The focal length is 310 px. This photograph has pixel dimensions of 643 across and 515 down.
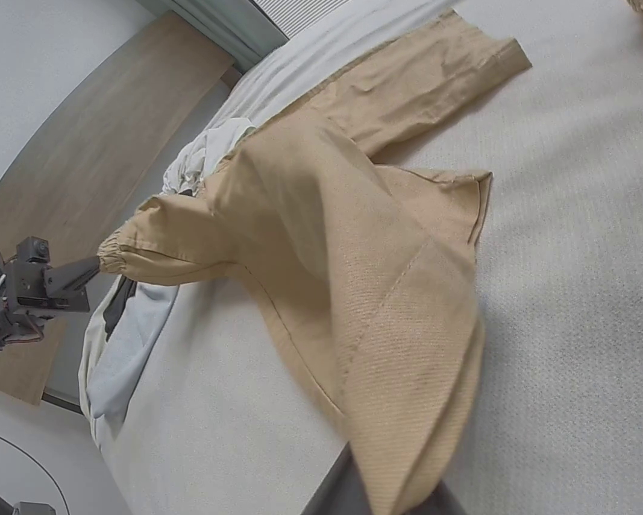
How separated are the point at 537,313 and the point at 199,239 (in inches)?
10.46

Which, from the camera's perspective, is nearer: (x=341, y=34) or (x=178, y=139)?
(x=341, y=34)

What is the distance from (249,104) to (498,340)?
86.3 cm

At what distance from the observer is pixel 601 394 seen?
78mm

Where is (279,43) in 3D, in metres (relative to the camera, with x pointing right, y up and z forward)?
(-0.211, 0.915, 1.211)

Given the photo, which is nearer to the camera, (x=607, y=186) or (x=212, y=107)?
(x=607, y=186)

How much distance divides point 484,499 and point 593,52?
275 millimetres

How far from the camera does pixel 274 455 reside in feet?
0.590

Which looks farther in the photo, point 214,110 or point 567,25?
point 214,110

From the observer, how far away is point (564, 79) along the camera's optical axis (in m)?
0.150

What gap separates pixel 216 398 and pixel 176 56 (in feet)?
4.544

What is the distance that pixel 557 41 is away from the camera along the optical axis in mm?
171

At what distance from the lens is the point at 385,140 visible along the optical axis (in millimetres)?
234

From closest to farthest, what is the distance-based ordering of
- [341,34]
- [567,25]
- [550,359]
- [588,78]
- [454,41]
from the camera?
[550,359] < [588,78] < [567,25] < [454,41] < [341,34]

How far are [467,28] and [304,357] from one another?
0.359 m

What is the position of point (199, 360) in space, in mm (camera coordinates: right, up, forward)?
(-129, -105, 312)

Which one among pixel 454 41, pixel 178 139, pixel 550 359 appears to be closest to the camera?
pixel 550 359

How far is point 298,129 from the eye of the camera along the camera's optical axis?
15.1 cm

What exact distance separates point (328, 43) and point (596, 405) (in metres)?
0.732

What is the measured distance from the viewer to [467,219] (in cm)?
15.7

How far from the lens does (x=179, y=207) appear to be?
27.0cm

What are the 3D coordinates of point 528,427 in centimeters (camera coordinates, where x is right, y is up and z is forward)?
(7.7, -6.6, 9.3)

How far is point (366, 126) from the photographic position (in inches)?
10.22
